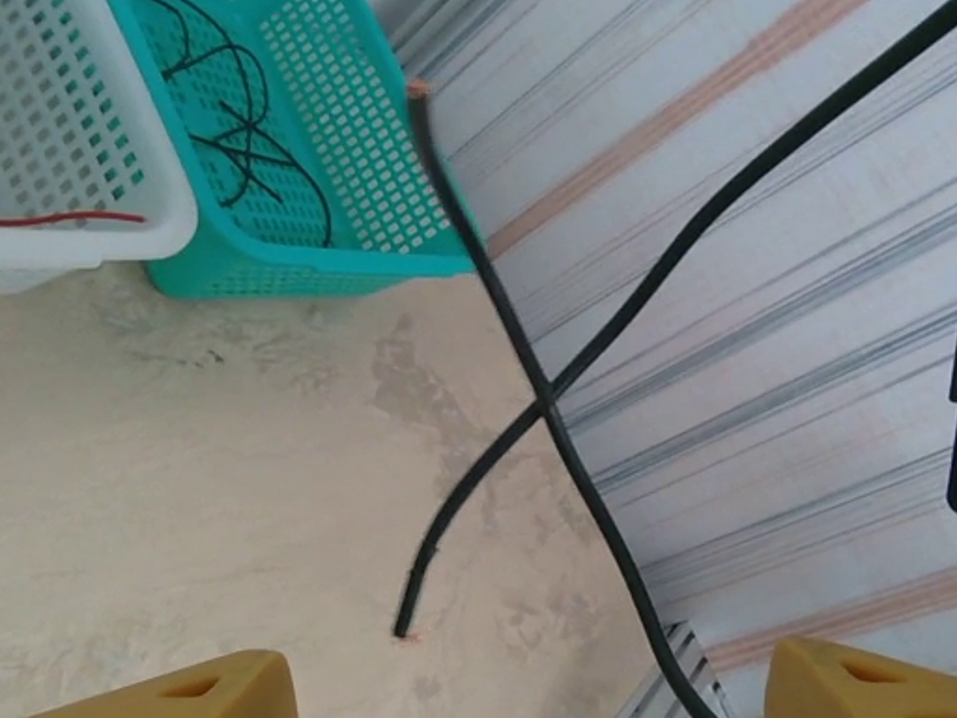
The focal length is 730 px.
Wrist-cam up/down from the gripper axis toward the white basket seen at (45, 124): up
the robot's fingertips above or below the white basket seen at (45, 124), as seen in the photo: below
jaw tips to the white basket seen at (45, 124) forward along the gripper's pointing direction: 33 centimeters
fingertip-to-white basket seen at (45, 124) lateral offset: left by 25 centimeters
